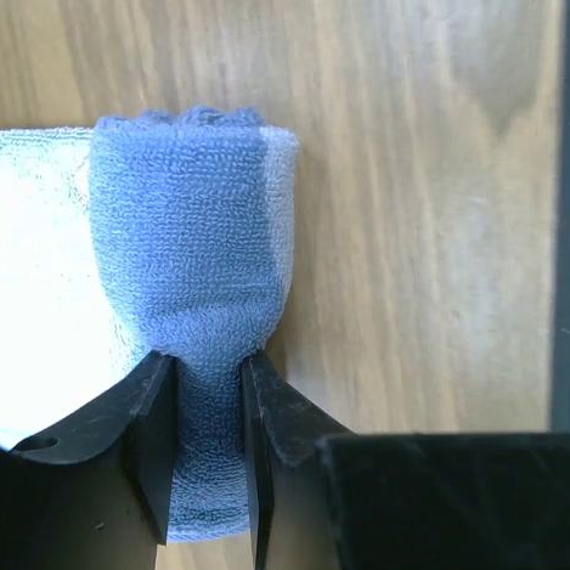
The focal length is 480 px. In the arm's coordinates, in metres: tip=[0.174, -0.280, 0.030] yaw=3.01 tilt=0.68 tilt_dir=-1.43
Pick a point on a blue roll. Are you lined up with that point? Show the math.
Blue roll: at (190, 231)
Where the gripper would land if it went straight down: (210, 350)
Gap right in the image ≈ 0.000 m
Gap up in the image ≈ 0.039 m
Image right, in the arm's axes = (cos(yaw), sin(yaw)) = (cos(3.01), sin(3.01)) = (-0.991, 0.131)
Image up, in the arm's axes = (-sin(yaw), cos(yaw)) = (-0.131, -0.991)
Move = gap right × image right + gap up × image up = 0.000 × (-0.991, 0.131) + 0.039 × (-0.131, -0.991) = (-0.005, -0.039) m
New position = tip + move = (0.174, -0.280) + (-0.005, -0.039) = (0.169, -0.319) m
Distance to move = √((-0.005)² + (-0.039)²) = 0.039 m
Lined up (within 0.02 m)? 0.039 ≥ 0.02, so no
